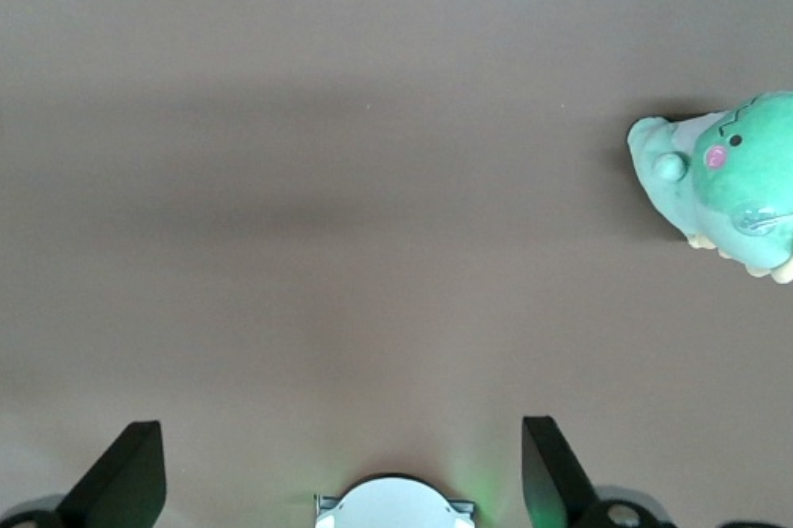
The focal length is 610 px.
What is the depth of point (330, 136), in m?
0.578
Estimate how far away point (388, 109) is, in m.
0.567
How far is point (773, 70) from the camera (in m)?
0.538
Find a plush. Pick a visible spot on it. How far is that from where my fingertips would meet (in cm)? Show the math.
Where the fingertips would meet: pixel (343, 429), depth: about 16.4 cm
Plush: pixel (760, 180), depth: about 40.2 cm
Ahead = object depth - fingertip depth = 40.2 - 16.4 = 23.8 cm
Right of the fingertips: about 26.1 cm
Down from the fingertips: about -7.8 cm
Total distance = sqrt(ahead^2 + right^2 + down^2) = sqrt(23.8^2 + 26.1^2 + (-7.8)^2) = 36.2 cm
